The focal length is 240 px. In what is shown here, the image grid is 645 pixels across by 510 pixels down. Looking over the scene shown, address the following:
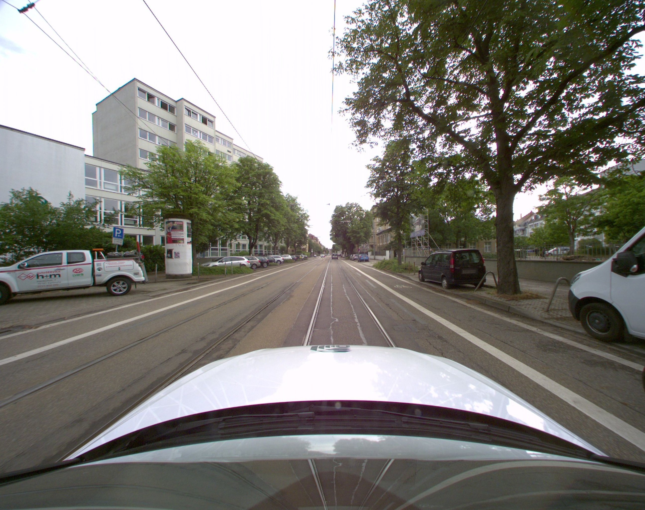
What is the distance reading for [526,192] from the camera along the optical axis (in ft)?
35.7

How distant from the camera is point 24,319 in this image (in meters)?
6.26

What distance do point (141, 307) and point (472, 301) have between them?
35.6 ft

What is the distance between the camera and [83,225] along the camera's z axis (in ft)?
43.5

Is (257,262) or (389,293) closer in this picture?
(389,293)

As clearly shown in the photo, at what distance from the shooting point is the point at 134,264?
1012 cm

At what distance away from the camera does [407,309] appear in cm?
673

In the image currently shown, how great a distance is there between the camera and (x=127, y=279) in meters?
10.3

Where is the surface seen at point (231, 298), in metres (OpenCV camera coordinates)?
(-3.46, 1.61, 8.77)

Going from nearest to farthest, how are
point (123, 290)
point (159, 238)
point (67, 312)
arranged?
point (67, 312), point (123, 290), point (159, 238)

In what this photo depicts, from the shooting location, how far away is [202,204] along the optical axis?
59.2ft

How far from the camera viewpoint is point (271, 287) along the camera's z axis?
11.7 meters

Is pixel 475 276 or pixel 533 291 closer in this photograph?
pixel 533 291

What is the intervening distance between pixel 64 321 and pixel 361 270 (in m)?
19.0

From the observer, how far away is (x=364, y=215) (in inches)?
2671

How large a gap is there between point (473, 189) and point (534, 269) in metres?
5.26

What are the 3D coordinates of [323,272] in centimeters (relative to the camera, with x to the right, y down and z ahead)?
(-29, 158, 2052)

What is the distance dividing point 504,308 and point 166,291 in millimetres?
12926

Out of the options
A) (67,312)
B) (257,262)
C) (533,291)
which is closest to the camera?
(67,312)

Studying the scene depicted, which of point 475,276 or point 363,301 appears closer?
point 363,301

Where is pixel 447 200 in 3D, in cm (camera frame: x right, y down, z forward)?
(634, -274, 1267)

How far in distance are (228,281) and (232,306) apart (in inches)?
331

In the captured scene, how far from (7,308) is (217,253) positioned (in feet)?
104
